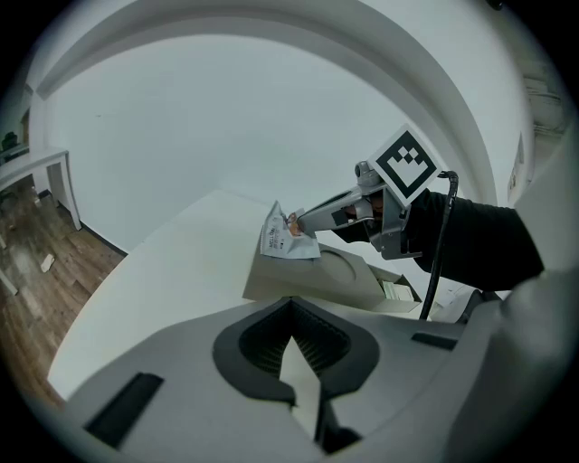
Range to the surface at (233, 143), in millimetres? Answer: Roughly 392 millimetres.
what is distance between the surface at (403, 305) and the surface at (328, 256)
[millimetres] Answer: Roughly 250 millimetres.
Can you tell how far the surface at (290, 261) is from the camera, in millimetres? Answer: Roughly 199 millimetres.
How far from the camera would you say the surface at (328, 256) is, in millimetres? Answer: Roughly 254 millimetres.
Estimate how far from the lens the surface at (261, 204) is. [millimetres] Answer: Roughly 491 millimetres.
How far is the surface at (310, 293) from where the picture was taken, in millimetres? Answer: Roughly 176 millimetres.
